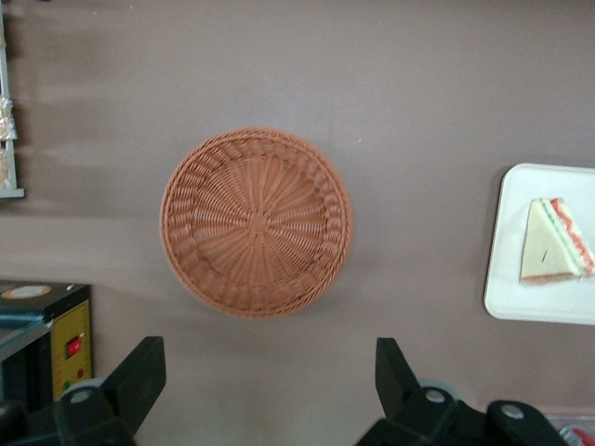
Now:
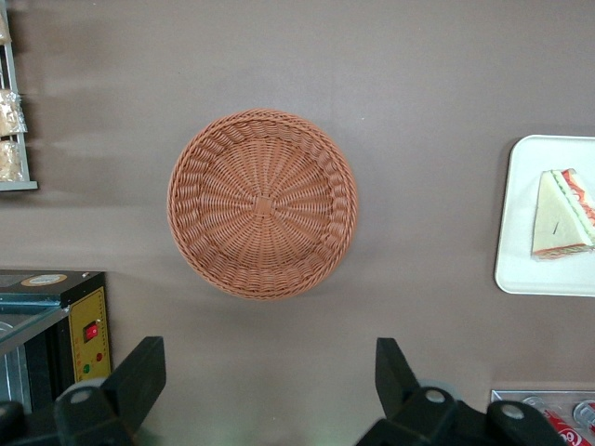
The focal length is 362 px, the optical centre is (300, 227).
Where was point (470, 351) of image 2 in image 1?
[458, 374]
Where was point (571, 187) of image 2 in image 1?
[559, 216]
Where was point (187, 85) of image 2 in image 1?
[185, 99]
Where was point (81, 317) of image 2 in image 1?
[64, 332]
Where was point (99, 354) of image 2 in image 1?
[81, 370]
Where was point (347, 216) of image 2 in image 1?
[341, 237]
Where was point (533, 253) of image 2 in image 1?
[521, 279]
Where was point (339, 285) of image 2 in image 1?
[331, 305]
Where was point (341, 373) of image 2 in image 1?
[329, 394]
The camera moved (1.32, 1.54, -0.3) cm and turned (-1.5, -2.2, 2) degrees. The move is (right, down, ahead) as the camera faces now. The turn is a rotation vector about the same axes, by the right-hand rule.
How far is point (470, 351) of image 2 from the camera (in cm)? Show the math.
Match in image 1: (458, 374)
Lens distortion: small
Without the rotation = (458, 374) rotated by (1.5, 2.2, -2) degrees = (478, 360)
Shift in y = 360 − 351 = 9 px, too small to triangulate
Estimated depth ≈ 64.0 cm
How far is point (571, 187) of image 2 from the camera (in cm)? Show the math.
Match in image 1: (559, 216)
Lens distortion: small
Without the rotation = (559, 216) rotated by (1.5, 2.2, -2) degrees = (580, 196)
Shift in x = 580 − 571 = 9 px, too small to triangulate
Estimated depth ≈ 55.8 cm
